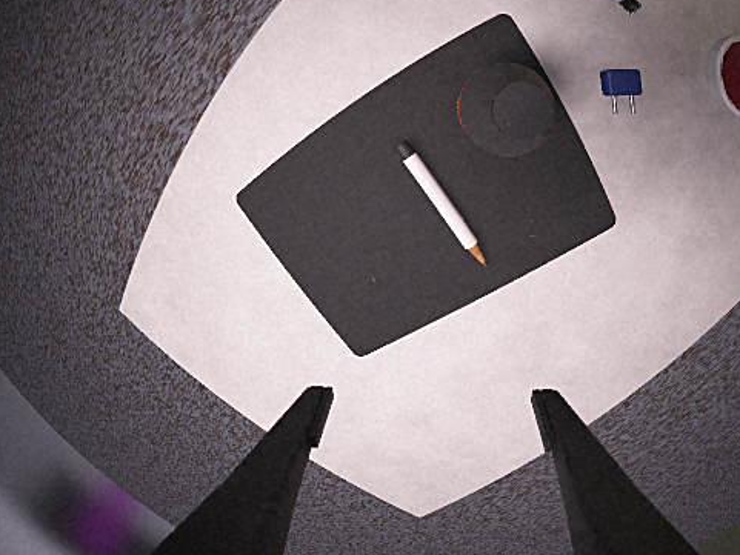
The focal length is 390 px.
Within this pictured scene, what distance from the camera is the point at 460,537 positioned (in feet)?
7.38

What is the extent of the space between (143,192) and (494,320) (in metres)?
1.66

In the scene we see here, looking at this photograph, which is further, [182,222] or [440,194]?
[182,222]

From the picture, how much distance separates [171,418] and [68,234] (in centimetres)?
129.7

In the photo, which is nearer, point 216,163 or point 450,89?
point 450,89

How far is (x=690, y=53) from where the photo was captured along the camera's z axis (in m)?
0.23

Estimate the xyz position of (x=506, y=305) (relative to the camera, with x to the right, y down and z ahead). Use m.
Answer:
(0.145, 0.030, 0.391)

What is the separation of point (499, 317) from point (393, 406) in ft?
0.62

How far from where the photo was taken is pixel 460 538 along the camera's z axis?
7.416ft

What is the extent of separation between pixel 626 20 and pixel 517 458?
0.57 meters

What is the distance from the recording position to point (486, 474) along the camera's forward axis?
0.52 m

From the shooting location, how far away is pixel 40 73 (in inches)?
52.91

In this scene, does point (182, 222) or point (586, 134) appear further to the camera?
point (182, 222)

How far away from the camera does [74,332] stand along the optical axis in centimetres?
208.4

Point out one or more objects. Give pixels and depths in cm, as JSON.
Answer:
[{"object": "bottle", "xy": [508, 109], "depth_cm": 16.8}, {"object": "charger", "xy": [620, 85], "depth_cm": 25.5}, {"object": "marker", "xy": [439, 199], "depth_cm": 34.0}]

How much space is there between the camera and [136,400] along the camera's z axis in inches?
87.15

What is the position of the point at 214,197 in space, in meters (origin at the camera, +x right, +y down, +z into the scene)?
(-0.175, -0.087, 0.402)

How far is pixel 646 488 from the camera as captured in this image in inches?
70.36
